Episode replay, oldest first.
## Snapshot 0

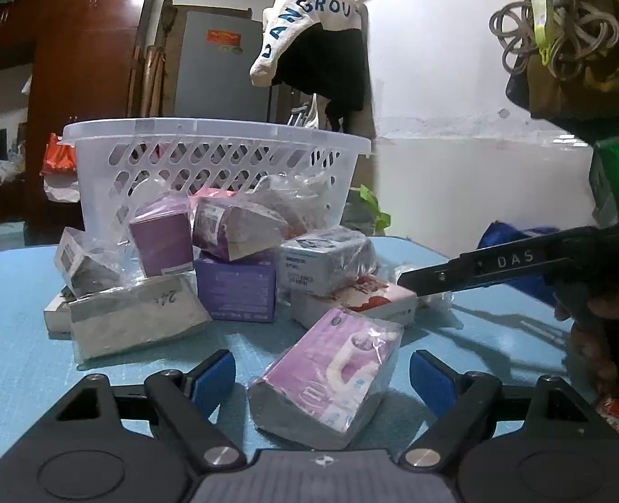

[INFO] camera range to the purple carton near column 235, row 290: 21 centimetres
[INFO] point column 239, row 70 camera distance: 246 centimetres
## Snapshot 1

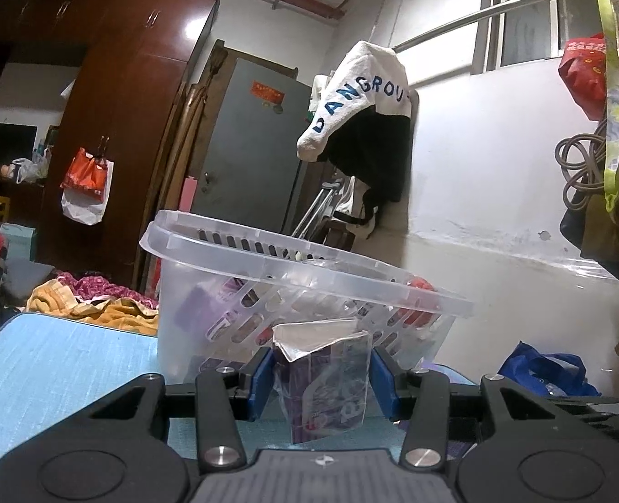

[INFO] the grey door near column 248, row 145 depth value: 261 centimetres
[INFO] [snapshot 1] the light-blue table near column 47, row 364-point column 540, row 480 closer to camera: point column 540, row 480
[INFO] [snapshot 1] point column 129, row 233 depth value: 209 centimetres
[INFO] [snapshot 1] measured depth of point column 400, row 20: 172 centimetres
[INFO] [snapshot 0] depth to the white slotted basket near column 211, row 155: 26 centimetres
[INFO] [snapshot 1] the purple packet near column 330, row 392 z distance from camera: 13 centimetres
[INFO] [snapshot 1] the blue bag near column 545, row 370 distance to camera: 64 centimetres
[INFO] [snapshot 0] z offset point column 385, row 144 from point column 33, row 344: 109 centimetres
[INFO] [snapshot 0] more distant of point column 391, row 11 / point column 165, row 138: point column 391, row 11
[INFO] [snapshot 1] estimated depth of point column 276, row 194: 279 centimetres
